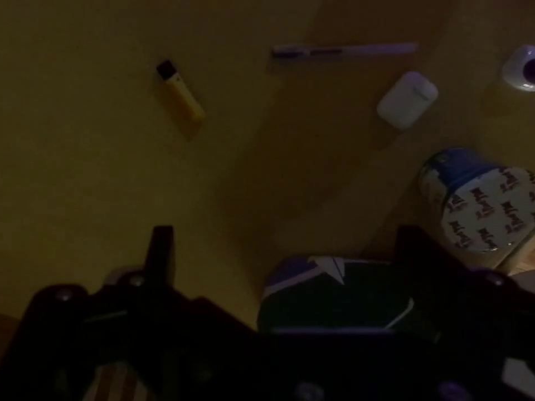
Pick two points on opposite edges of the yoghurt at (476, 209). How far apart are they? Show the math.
Physical span ≈ 9.5 cm
Edge pixels: (462, 251), (493, 164)
Apparent span = sqrt((493 - 462)^2 + (251 - 164)^2) = 92 px
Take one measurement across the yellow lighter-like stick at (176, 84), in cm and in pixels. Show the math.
Physical span ≈ 6.8 cm
Edge pixels: (161, 62), (201, 120)
Apparent span = sqrt((201 - 161)^2 + (120 - 62)^2) = 70 px
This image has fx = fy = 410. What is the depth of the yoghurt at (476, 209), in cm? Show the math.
Distance from the camera = focal length * physical span / apparent span = 410 * 9.5 / 92 = 42.3 cm
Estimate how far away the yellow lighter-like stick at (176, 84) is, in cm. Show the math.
Distance from the camera = focal length * physical span / apparent span = 410 * 6.8 / 70 = 39.8 cm
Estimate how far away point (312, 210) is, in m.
0.50
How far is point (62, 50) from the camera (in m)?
0.40
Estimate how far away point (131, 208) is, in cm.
49.4
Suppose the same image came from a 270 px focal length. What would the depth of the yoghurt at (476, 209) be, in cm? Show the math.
Distance from the camera = focal length * physical span / apparent span = 270 * 9.5 / 92 = 27.9 cm
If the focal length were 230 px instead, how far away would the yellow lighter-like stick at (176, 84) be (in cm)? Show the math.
Distance from the camera = focal length * physical span / apparent span = 230 * 6.8 / 70 = 22.3 cm
